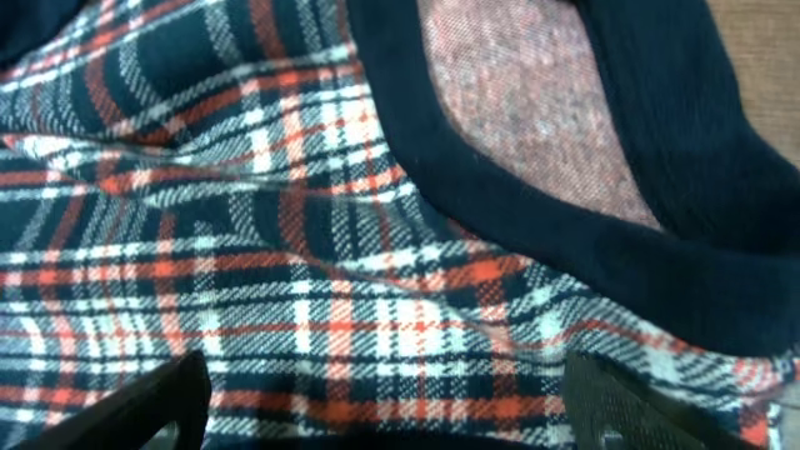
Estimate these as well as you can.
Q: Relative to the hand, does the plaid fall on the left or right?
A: left
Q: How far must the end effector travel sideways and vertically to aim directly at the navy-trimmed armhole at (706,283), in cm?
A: right: 6.8, up: 2.3
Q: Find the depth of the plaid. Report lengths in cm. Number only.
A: 11.4
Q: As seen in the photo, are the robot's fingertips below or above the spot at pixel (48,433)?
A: above
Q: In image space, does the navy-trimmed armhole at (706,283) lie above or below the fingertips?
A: above
